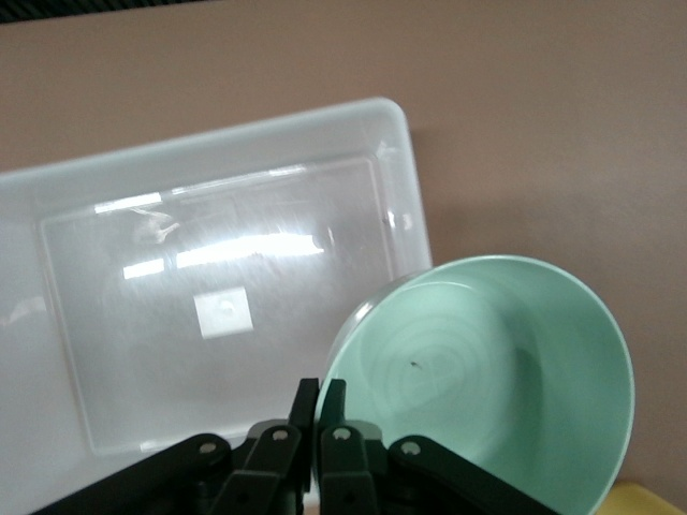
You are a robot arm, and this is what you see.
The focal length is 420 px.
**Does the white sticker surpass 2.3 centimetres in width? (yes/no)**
Yes

